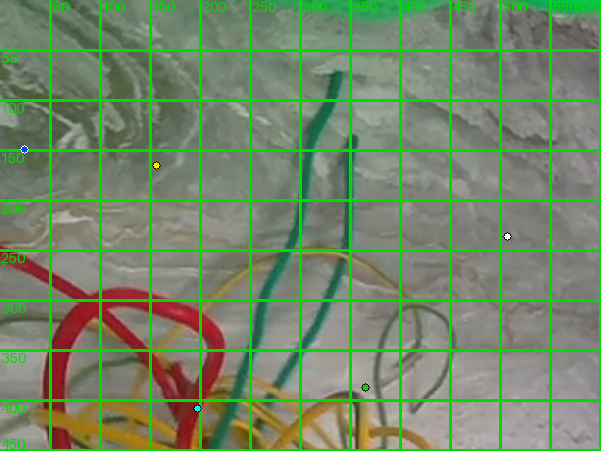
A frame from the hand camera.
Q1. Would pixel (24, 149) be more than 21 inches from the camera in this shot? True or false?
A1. false

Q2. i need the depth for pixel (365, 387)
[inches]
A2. approximately 10.7 inches

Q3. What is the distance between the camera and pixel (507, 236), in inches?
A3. approximately 12.7 inches

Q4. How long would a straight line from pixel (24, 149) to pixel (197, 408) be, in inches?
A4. approximately 3.2 inches

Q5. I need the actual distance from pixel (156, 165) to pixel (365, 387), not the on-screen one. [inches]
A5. approximately 3.7 inches

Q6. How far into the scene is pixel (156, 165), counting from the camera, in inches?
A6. approximately 10.0 inches

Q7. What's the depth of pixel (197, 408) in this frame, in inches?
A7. approximately 8.5 inches

